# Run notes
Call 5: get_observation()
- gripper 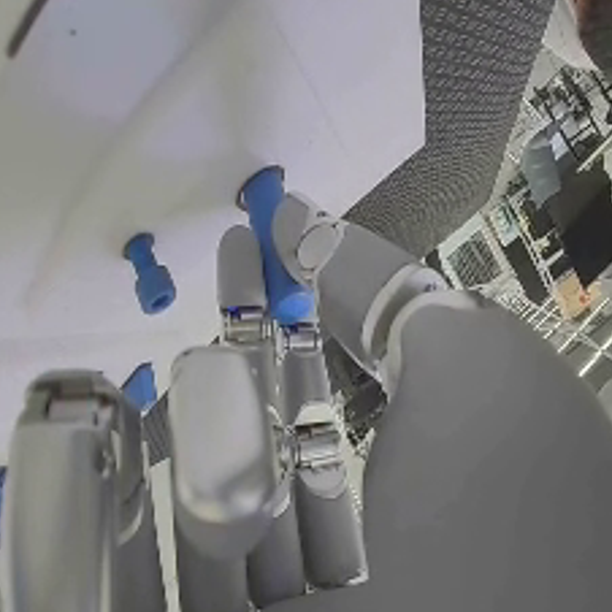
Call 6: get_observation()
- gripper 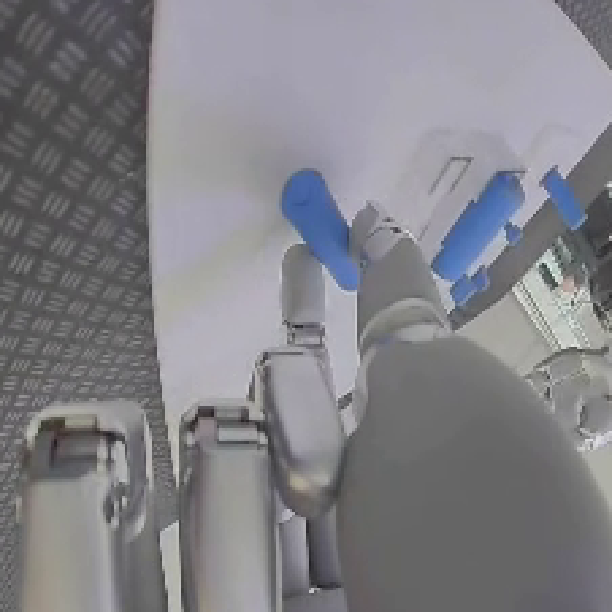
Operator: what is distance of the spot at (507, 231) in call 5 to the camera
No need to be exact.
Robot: Around 3403 mm
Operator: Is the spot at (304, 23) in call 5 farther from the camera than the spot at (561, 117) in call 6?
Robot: No
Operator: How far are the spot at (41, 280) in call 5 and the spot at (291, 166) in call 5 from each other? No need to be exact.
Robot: Around 100 mm
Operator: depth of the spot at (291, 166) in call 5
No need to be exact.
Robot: Around 153 mm
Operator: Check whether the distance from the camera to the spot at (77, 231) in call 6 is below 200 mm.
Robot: Yes
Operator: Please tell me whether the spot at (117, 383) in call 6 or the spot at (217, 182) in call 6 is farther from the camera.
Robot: The spot at (117, 383) in call 6
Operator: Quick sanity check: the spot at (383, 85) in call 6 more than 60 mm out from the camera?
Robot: Yes
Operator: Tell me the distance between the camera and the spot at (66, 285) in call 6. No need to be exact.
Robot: Around 102 mm
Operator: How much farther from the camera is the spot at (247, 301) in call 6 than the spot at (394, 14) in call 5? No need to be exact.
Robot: 48 mm
